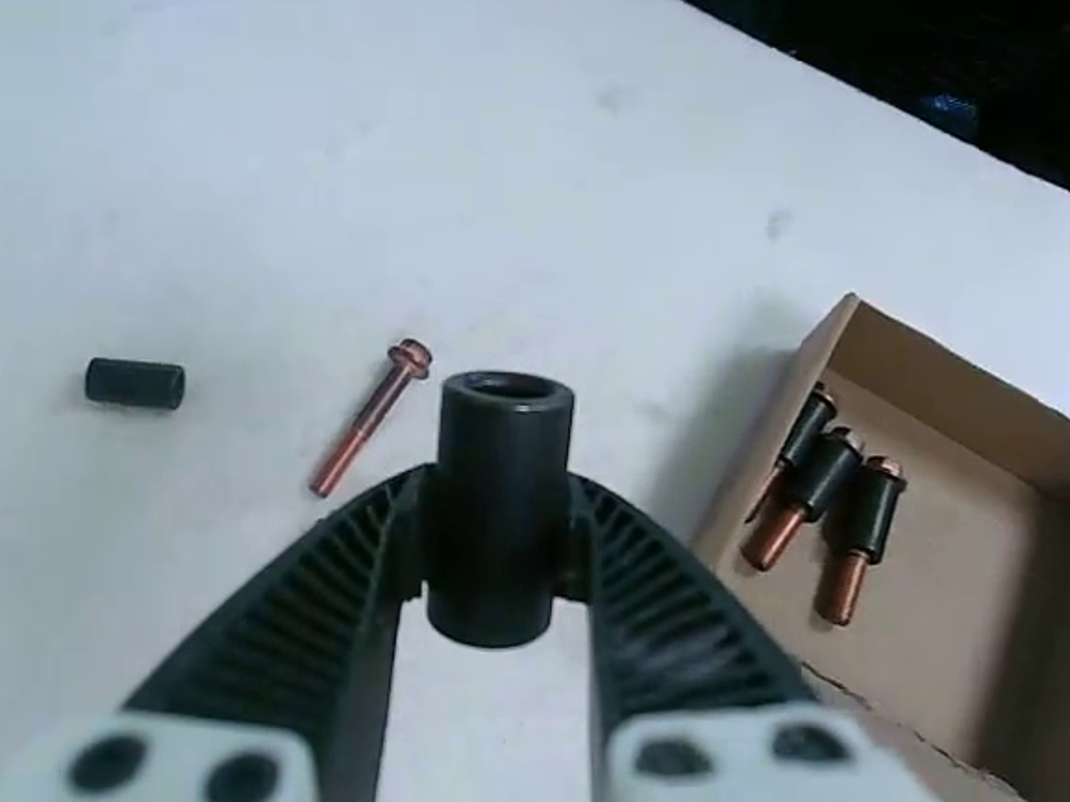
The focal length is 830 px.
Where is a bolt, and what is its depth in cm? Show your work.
Position in the image: (360, 434)
Endpoints: (312, 478), (423, 345)
Apparent span = sqrt((423 - 312)^2 + (478 - 345)^2) = 173 px
Physical span ≈ 7.1 cm
Depth = focal length * physical span / apparent span = 830 * 7.1 / 173 = 34.1 cm
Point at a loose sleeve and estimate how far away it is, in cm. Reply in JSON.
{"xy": [137, 386], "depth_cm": 32.6}
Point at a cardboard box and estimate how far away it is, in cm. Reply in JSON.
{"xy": [959, 601], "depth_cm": 34.3}
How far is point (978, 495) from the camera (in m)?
0.37
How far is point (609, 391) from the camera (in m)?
0.37
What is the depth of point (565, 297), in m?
0.39
